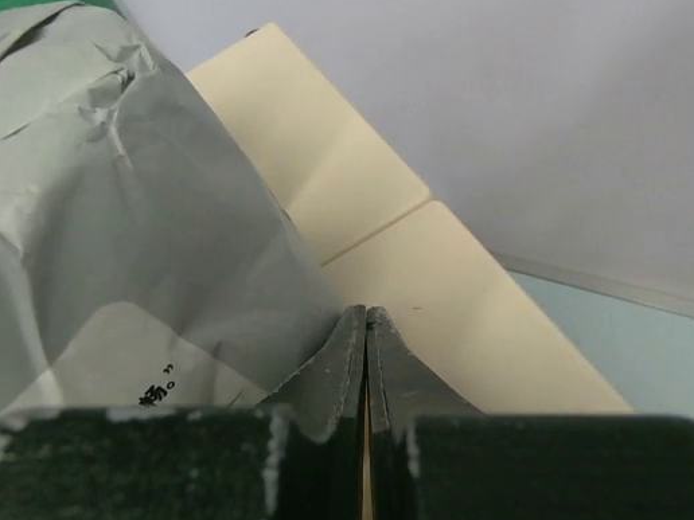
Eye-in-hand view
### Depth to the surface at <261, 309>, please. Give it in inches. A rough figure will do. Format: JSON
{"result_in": 5}

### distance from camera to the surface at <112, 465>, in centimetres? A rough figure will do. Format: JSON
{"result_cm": 3}

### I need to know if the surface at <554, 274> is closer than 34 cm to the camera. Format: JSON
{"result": false}

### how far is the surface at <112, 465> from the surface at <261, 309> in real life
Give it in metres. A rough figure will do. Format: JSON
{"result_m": 0.10}

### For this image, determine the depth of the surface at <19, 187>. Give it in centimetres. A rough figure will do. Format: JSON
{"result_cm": 10}

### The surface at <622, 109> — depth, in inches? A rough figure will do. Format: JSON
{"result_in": 18}

